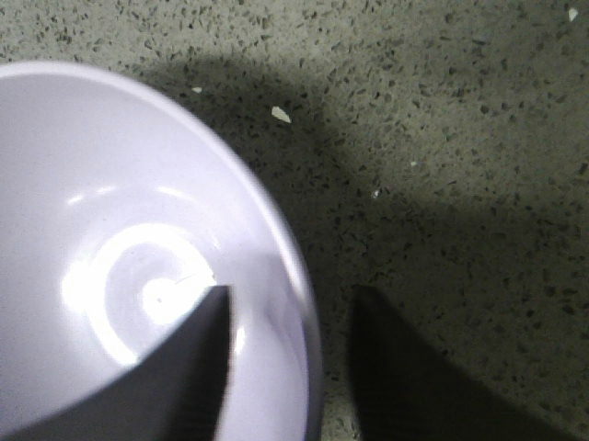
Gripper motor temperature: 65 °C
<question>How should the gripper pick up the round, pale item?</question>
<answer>Pinch its rim gently between the two fingers and lift it straight up.</answer>
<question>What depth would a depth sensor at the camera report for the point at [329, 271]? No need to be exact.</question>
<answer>14 centimetres.</answer>
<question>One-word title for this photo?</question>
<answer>Bowl</answer>
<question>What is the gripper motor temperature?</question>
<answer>The gripper motor temperature is 65 °C.</answer>
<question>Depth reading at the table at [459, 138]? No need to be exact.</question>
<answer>13 centimetres.</answer>
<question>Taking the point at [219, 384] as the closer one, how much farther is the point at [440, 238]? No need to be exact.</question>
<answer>3 centimetres.</answer>
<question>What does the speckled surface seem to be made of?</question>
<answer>Speckled stone or terrazzo</answer>
